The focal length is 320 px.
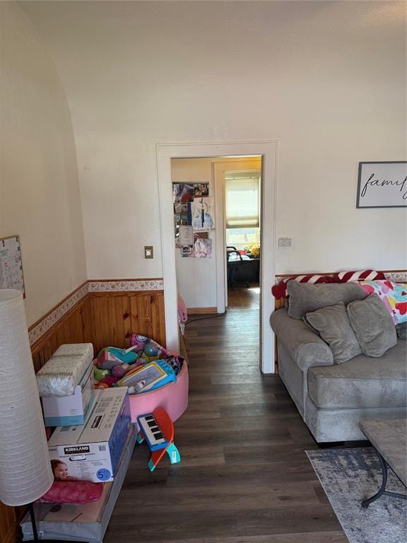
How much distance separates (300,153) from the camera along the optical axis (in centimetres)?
273

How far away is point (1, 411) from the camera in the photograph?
3.67ft

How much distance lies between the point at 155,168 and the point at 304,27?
1.41m

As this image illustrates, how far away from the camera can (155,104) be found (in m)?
2.58

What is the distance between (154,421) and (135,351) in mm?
756

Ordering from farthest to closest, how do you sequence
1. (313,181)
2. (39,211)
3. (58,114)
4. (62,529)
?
(313,181) > (58,114) > (39,211) > (62,529)

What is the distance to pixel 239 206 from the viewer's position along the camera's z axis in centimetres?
644

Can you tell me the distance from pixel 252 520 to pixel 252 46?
2826mm

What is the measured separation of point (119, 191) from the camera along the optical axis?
9.03 ft

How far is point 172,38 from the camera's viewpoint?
2117 mm

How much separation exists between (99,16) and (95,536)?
8.99ft

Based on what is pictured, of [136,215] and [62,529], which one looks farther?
[136,215]

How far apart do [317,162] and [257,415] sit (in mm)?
2101

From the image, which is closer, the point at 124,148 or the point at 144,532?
the point at 144,532

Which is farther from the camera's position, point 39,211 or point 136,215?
point 136,215

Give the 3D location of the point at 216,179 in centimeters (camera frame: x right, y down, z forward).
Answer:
(18, -128, 450)

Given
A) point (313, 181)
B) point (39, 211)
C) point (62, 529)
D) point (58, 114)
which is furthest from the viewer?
point (313, 181)

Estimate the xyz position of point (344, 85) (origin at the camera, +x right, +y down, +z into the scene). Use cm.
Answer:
(111, -147, 257)

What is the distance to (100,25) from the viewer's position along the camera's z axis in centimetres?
199

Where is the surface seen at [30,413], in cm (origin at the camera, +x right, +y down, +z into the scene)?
(-64, 53, 120)

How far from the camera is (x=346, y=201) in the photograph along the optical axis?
283cm

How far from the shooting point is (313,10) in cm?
192

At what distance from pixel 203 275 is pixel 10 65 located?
339 centimetres
